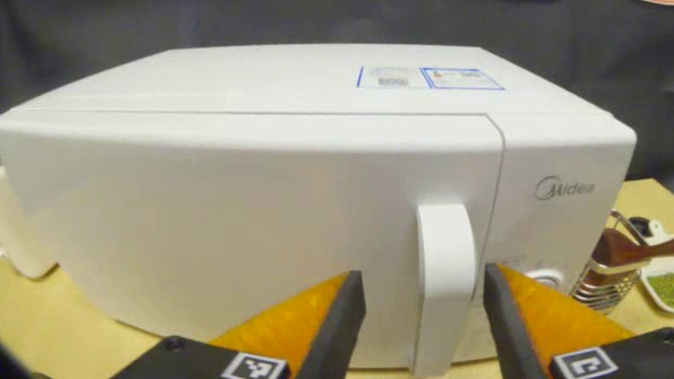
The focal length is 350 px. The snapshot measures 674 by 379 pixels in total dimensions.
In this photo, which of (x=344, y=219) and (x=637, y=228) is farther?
(x=637, y=228)

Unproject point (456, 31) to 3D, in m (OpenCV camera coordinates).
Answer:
(0.180, -0.276, 0.459)

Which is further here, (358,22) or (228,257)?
(358,22)

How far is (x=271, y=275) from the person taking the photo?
0.633ft

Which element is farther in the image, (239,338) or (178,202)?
(178,202)

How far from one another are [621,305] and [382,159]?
0.390 meters

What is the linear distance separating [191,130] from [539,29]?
54.6 cm

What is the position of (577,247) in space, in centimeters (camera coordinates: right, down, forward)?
(13.1, 4.5, 16.0)

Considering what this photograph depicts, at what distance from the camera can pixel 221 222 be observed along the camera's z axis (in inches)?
6.74

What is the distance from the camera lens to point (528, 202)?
144 millimetres

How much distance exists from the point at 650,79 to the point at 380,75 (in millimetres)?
583

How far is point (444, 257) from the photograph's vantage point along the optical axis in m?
0.133

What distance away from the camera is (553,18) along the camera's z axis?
1.351 feet

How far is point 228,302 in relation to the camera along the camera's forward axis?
21.9 centimetres

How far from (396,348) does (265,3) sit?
20.76 inches

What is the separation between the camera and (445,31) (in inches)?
18.19

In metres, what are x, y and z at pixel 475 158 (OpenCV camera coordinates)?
(0.057, -0.014, 0.134)

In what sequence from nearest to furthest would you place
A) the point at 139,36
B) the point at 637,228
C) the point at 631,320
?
1. the point at 631,320
2. the point at 637,228
3. the point at 139,36

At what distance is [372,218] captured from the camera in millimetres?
158

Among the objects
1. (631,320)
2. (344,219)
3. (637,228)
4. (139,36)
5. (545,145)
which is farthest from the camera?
(139,36)

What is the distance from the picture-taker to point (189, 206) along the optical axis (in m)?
0.168

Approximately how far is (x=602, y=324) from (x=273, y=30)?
55.0cm

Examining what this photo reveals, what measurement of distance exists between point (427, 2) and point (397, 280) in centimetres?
46.6
